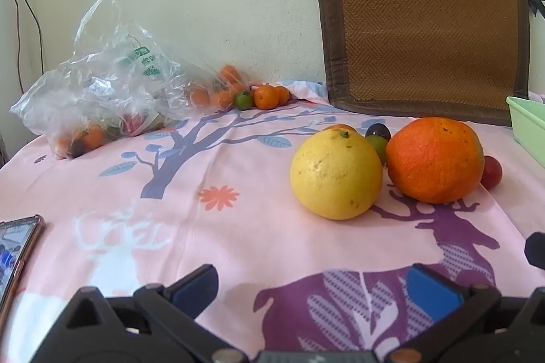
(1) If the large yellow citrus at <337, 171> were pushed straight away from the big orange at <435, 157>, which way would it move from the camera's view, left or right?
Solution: Left.
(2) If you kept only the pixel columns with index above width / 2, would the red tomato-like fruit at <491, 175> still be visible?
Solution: Yes.
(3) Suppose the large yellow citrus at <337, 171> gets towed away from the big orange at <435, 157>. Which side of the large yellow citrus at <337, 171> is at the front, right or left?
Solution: Left.
